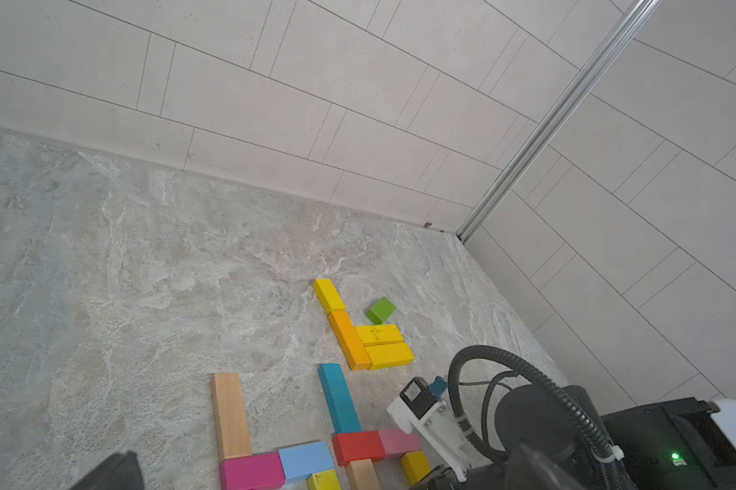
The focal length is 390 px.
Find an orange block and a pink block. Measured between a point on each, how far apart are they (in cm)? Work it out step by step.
Orange block: pixel (352, 346), depth ≈ 56.1 cm
Pink block: pixel (254, 473), depth ≈ 37.4 cm
Offset across the image ≈ 12.3 cm
Depth offset = 56.1 − 37.4 = 18.7 cm
Straight-line distance = √(offset across the image² + depth offset²) = √(12.3² + 18.7²) = 22.4 cm
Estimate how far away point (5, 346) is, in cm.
36.0
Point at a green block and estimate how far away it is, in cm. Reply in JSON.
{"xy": [384, 309], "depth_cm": 66.0}
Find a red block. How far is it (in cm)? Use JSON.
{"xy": [356, 446], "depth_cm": 45.0}
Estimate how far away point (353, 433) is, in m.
0.46
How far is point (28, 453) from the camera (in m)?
0.31
